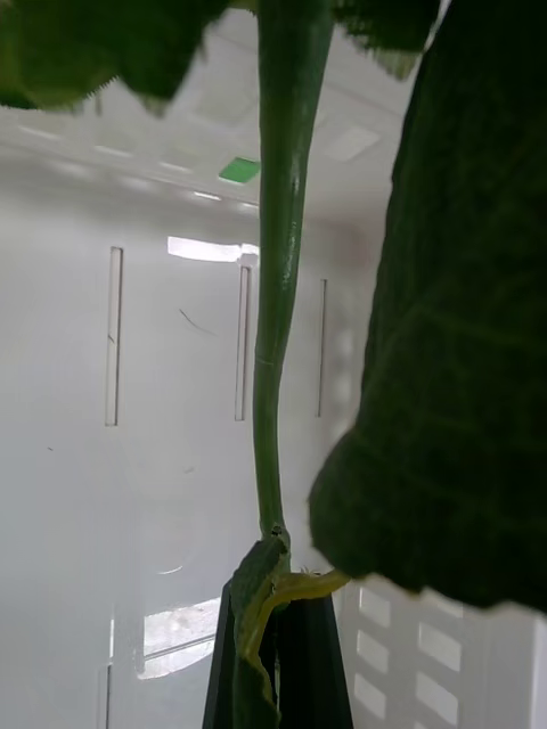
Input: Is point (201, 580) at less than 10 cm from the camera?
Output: Nope.
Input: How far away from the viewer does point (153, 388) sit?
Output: 19.6 cm.
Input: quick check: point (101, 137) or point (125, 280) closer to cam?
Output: Point (101, 137).
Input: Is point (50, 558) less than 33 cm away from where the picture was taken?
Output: Yep.
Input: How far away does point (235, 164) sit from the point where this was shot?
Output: 17.9 cm.
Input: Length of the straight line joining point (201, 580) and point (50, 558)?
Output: 6.8 cm.
